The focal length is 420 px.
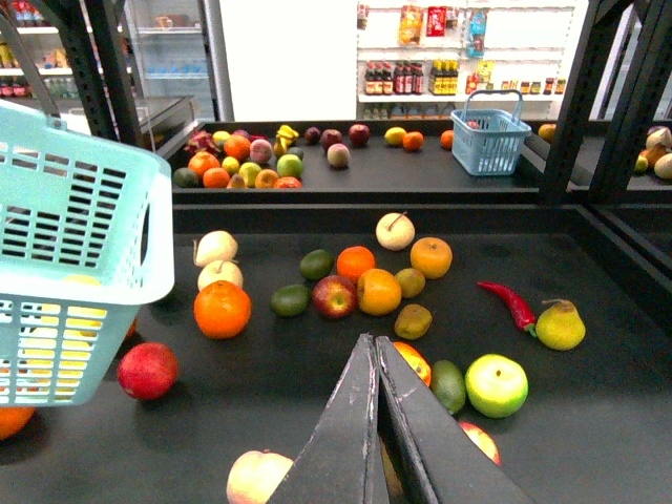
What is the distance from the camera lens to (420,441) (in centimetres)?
6.6

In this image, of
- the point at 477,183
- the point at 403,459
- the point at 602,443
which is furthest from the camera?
the point at 477,183

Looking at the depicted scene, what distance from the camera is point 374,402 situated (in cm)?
8.0

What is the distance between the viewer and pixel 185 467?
1.724ft

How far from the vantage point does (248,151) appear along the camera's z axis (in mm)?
1521

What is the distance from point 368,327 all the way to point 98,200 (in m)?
0.463

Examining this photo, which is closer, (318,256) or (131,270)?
(131,270)

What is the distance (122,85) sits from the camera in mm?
917

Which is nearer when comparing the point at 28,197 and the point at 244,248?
the point at 28,197

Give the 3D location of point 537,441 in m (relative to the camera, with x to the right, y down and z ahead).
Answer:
(0.266, 0.244, 0.548)

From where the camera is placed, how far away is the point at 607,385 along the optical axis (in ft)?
2.047

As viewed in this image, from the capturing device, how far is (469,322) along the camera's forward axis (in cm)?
75.2

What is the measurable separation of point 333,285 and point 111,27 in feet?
2.328

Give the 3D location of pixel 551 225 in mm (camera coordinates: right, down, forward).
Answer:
(533, -79, 1027)

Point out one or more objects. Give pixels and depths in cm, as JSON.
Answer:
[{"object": "green apple", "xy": [496, 384], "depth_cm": 56.7}, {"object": "lemon", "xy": [395, 137], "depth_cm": 167.9}, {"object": "small blue basket", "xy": [489, 141], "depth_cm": 133.8}, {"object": "red chilli", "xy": [509, 301], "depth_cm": 78.0}, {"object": "red apple", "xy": [334, 295], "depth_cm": 74.2}, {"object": "dull yellow-brown fruit", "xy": [413, 321], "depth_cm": 70.7}]

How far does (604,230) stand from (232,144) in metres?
1.187

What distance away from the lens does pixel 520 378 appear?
571 mm

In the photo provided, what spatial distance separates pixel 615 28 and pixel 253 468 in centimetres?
104.2
